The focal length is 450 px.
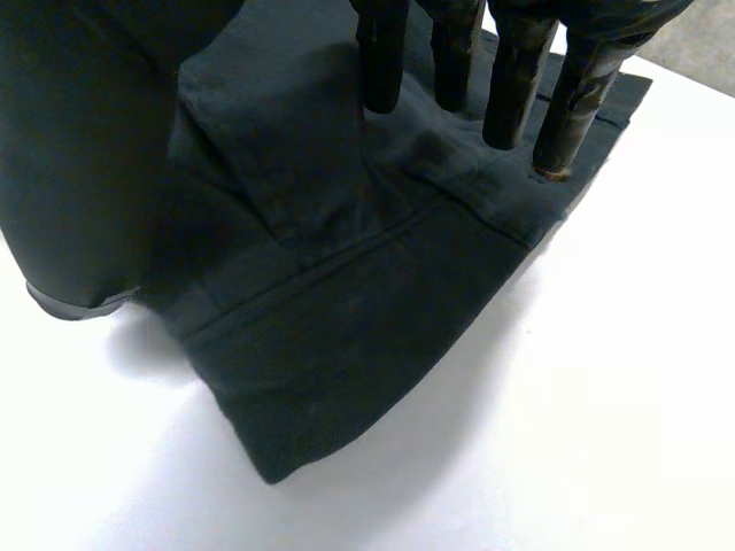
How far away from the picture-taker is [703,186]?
295 millimetres

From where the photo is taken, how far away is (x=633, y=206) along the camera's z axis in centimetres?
25.1

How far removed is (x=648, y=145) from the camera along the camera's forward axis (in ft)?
1.069

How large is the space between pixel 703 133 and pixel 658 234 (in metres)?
0.229

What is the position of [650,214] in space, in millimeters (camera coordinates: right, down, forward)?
(160, -32, 250)

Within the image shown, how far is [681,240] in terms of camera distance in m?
0.238

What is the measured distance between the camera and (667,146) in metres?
0.336

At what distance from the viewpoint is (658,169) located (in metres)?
0.297

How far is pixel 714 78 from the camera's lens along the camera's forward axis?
22.47 inches

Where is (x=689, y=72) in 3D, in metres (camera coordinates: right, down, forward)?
(0.426, -0.260, 0.585)

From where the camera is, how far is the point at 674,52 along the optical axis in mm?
588

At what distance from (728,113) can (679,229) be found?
345mm

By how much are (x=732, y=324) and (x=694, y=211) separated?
8.7cm

